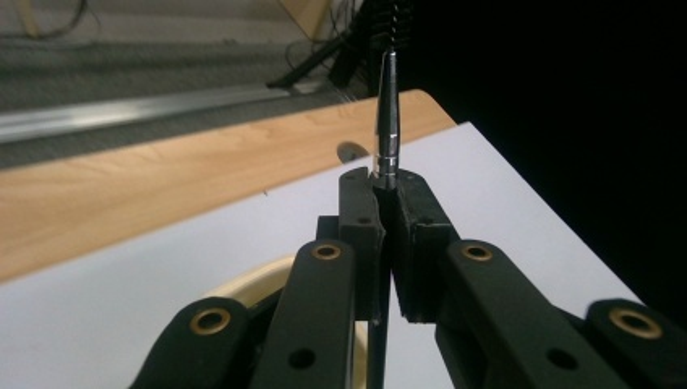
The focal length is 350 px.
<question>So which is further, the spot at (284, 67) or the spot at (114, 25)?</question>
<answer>the spot at (284, 67)</answer>
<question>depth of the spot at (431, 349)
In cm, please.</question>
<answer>31.7 cm</answer>
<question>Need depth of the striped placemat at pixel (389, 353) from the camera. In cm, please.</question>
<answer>no striped placemat visible</answer>
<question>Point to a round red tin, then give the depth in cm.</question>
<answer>not in view</answer>
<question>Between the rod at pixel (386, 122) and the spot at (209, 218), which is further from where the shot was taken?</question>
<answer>the spot at (209, 218)</answer>
